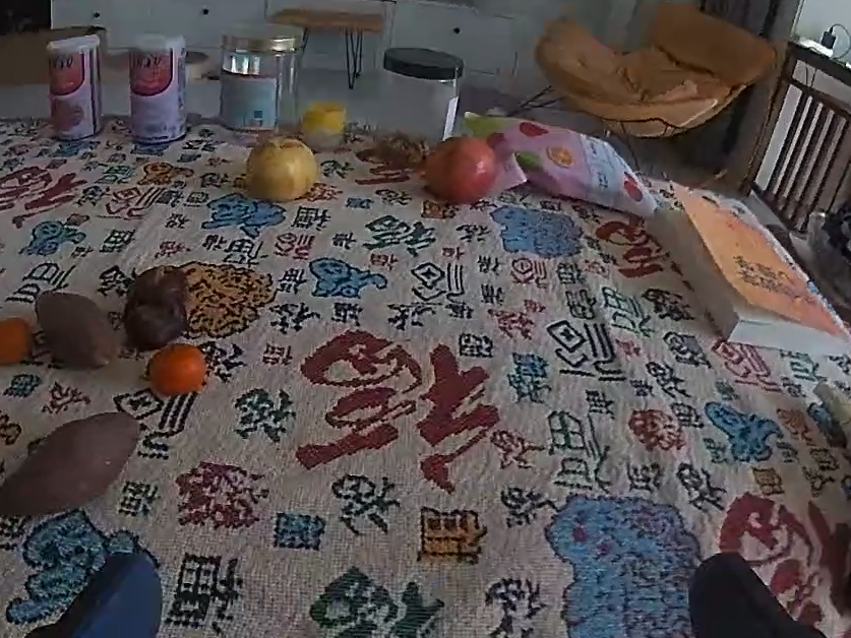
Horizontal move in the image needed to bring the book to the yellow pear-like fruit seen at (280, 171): left.
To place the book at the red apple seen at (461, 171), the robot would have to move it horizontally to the left in the image.
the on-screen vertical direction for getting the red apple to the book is down
